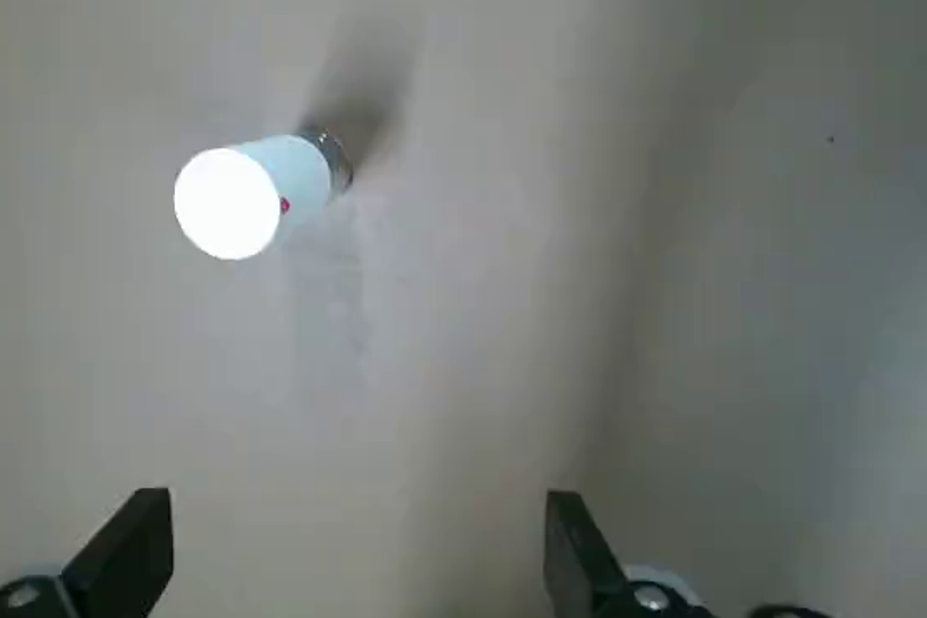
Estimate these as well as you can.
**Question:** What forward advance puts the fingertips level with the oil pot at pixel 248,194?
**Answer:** About 19.9 cm

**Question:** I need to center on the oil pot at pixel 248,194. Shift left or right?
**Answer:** Left

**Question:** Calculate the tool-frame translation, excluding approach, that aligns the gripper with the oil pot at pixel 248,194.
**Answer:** 7.5 cm left; 7.8 cm up

